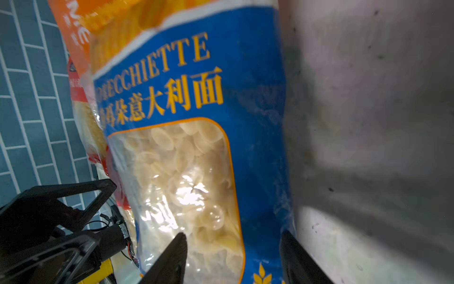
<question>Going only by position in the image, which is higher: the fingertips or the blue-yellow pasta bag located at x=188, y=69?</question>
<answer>The blue-yellow pasta bag located at x=188, y=69</answer>
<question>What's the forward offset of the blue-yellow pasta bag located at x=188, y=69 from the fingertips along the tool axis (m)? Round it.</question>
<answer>0.03</answer>
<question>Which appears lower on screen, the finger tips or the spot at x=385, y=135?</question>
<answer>The finger tips</answer>
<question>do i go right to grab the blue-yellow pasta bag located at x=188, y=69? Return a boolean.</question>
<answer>False</answer>
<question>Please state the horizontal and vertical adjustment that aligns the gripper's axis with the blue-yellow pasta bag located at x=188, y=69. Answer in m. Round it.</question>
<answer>left 0.02 / up 0.08</answer>
